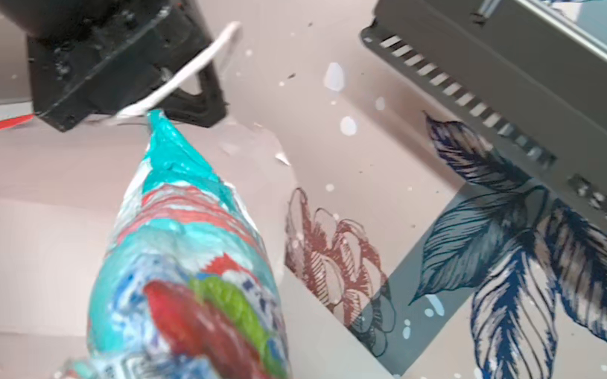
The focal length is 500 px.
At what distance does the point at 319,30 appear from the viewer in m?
0.639

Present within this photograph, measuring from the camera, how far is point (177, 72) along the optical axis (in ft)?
0.612

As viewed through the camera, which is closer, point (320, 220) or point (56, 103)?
point (56, 103)

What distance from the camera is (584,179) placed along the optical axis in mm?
387

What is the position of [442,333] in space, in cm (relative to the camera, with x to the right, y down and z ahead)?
(17.0, 16.6, 64.1)

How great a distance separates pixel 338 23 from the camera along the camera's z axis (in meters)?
0.625

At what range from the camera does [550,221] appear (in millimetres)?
559

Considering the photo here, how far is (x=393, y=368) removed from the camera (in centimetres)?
67.9

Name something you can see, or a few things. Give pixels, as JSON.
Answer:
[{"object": "teal candy packet", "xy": [182, 271]}]

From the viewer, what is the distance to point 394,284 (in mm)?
660

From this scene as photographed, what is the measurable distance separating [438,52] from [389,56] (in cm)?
4.9

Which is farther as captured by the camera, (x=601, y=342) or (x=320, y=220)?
(x=320, y=220)

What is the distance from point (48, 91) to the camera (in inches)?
7.08

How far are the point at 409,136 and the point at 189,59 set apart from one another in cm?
46.0

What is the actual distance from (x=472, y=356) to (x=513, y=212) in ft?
0.577

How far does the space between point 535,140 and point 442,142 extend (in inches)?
8.02

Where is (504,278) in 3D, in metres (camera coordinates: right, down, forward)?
(0.228, 0.094, 0.594)

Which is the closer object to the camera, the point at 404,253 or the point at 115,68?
the point at 115,68
